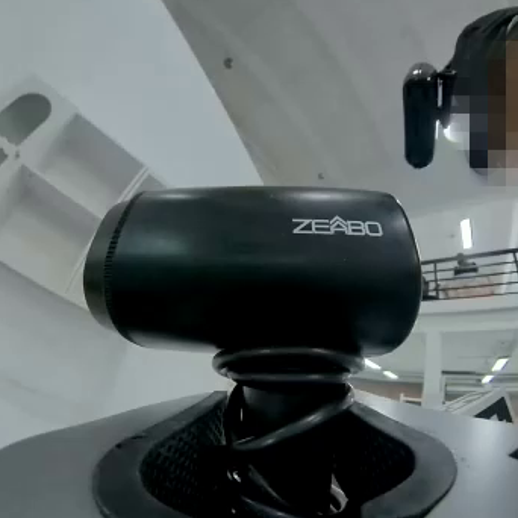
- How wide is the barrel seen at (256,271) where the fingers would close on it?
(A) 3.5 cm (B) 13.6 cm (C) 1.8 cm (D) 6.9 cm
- D
